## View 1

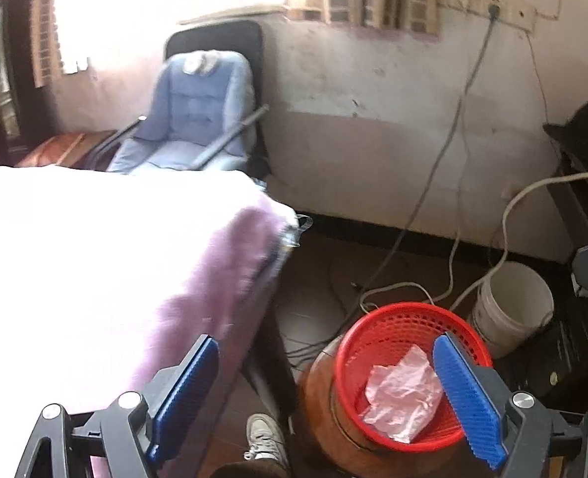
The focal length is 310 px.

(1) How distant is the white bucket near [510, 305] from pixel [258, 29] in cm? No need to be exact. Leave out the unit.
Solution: 121
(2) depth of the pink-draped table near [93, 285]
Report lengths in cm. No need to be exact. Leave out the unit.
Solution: 20
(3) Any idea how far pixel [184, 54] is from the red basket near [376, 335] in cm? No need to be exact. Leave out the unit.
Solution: 100
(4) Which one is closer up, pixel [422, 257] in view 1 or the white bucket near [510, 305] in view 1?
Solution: white bucket near [510, 305] in view 1
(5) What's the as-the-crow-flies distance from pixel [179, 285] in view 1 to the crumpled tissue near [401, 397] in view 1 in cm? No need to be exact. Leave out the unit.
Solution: 37
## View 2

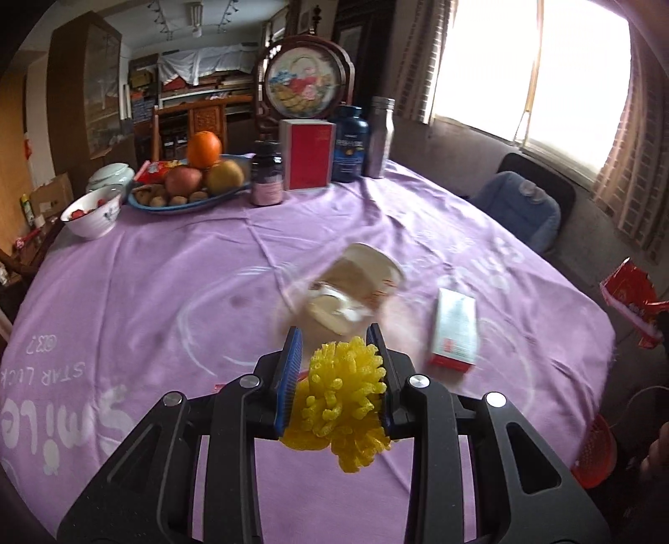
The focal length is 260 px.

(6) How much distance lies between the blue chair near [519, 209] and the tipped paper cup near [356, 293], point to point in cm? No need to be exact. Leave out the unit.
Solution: 104
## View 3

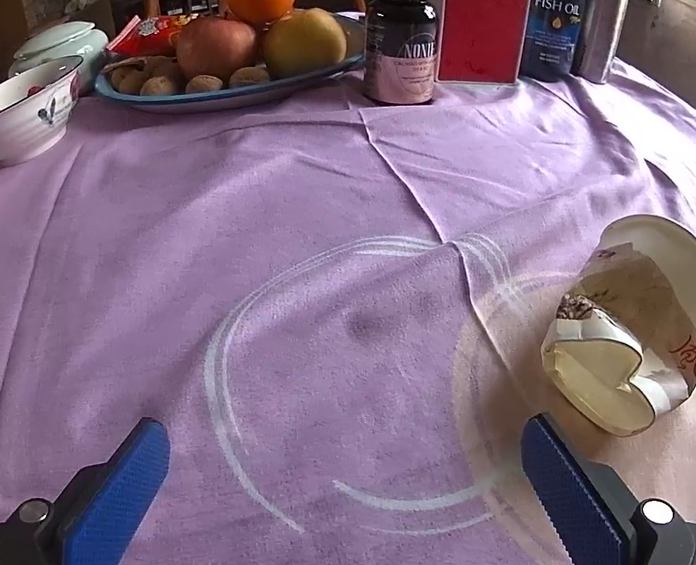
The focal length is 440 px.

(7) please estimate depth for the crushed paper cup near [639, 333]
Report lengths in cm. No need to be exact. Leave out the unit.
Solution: 15
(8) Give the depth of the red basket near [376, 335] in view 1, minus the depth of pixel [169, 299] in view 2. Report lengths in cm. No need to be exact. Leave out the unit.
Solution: 17
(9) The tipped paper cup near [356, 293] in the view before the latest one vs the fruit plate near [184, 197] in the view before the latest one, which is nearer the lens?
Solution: tipped paper cup
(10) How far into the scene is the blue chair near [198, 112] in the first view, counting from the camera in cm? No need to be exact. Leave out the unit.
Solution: 92
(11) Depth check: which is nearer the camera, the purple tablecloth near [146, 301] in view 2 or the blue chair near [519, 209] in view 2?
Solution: purple tablecloth
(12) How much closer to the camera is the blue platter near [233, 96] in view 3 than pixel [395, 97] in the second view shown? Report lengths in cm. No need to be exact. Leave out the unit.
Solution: 85
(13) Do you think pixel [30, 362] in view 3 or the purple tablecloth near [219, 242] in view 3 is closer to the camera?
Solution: pixel [30, 362] in view 3
